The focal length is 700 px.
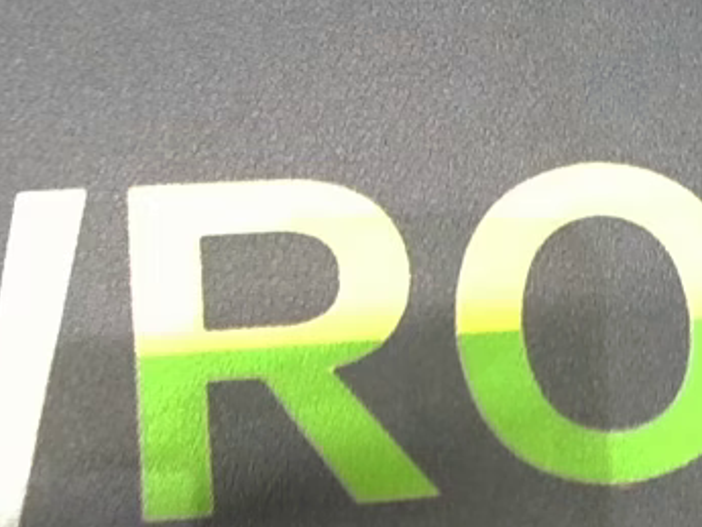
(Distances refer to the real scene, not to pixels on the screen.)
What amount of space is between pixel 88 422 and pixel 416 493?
0.050 metres

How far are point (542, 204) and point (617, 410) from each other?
3.6cm

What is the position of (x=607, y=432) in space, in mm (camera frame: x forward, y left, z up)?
(106, -41, -27)

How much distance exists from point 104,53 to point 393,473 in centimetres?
8.0

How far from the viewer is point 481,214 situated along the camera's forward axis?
115 mm

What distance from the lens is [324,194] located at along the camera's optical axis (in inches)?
4.60

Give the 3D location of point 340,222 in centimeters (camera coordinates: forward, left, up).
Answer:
(11.5, 0.2, 0.6)

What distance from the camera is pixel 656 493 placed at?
104 mm

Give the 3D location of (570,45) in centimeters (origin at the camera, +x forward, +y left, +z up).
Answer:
(12.1, -3.7, 3.7)

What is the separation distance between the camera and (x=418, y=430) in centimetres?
10.8

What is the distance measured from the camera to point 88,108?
0.396 ft

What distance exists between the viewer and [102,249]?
11.6cm

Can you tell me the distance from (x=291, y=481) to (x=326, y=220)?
0.041 meters

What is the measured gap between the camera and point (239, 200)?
117 mm

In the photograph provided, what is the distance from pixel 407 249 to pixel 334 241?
0.012 meters

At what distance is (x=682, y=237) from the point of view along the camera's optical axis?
0.113 metres

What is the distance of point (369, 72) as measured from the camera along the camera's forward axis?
121 millimetres

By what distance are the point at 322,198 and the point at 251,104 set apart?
19 millimetres
